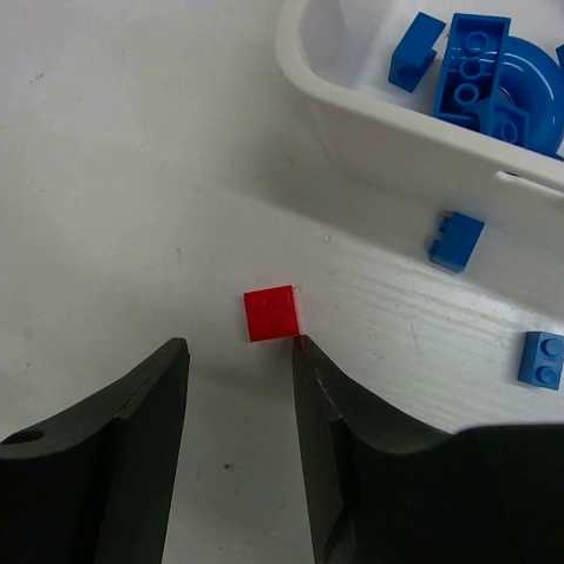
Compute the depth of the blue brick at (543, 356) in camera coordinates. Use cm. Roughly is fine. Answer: It's 13 centimeters away.
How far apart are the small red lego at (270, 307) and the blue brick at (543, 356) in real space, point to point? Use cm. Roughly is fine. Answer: About 8 centimeters apart.
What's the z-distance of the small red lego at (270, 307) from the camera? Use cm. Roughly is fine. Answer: Around 15 centimeters.
